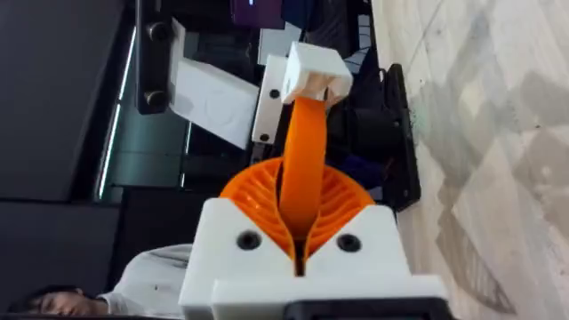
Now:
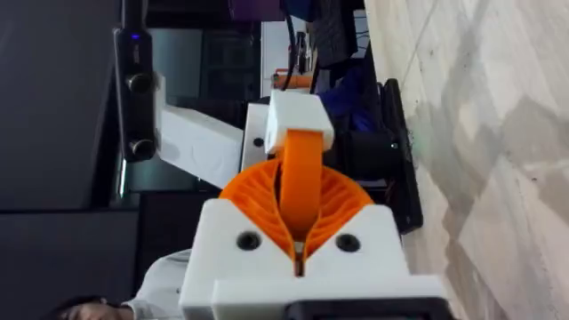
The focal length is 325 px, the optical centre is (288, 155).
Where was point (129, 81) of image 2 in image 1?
[149, 29]
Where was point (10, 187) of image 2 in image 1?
out of view
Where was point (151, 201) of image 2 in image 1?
[134, 197]
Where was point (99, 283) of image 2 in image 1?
[71, 277]
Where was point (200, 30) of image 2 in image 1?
[197, 34]
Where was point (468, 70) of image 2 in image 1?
[475, 41]
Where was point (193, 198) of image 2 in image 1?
[177, 197]
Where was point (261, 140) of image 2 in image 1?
[278, 91]
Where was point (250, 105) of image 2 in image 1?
[268, 56]
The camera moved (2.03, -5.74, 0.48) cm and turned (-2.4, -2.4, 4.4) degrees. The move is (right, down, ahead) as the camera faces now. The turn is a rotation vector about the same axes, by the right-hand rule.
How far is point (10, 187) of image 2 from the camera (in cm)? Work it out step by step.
In image 1: out of view, so can't triangulate
Depth ≈ 239.7 cm
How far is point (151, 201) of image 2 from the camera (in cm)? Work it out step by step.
In image 1: (134, 197)
Lens distortion: small
With the camera's turn undone = (134, 197) rotated by (2.4, 2.4, -4.4) degrees = (154, 193)
Shift in y = 193 − 201 = -8 px, too small to triangulate
Depth ≈ 204.5 cm
